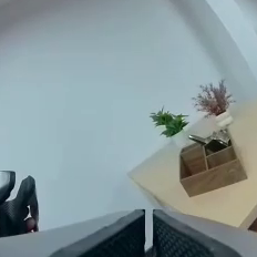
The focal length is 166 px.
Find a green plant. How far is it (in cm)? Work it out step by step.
Position in the image: (172, 120)
Edge pixels: (163, 109), (178, 132)
Size in the image = sqrt((178 - 163)^2 + (132 - 109)^2) = 27 px
Actual size ≈ 17.5 cm
Distance from the camera = focal length * actual size / size in the image = 166 * 17.5 / 27 = 107.6 cm
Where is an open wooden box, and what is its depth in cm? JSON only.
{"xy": [214, 165], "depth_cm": 48.1}
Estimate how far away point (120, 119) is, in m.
1.255
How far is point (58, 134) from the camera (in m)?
1.093
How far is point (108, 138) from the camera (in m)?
1.211
